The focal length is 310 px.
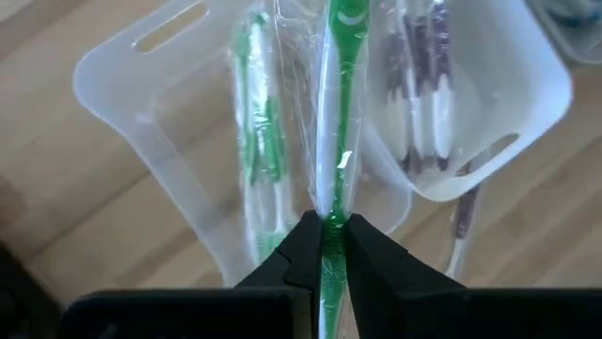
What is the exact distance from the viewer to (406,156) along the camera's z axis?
24.9 centimetres

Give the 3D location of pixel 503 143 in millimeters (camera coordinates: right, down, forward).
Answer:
(153, -22, 231)

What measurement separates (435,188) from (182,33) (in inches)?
9.35

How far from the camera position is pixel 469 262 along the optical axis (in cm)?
29.3

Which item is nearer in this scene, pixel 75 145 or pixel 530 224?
pixel 75 145

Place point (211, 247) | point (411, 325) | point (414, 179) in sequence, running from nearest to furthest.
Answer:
point (411, 325)
point (414, 179)
point (211, 247)

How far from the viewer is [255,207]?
22.1 cm

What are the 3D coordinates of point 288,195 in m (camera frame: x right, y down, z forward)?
(-0.011, 0.017, 0.220)

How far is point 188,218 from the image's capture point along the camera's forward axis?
0.262m

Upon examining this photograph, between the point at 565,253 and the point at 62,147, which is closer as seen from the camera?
the point at 62,147

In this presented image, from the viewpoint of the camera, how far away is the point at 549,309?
3.5 cm

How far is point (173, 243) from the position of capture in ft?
0.857

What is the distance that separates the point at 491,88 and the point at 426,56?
93 mm

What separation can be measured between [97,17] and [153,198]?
156mm

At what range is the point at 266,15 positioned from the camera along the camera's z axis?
209 millimetres

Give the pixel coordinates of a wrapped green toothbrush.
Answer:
(336, 113)

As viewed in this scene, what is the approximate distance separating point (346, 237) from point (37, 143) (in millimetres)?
281

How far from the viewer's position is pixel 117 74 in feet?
0.623
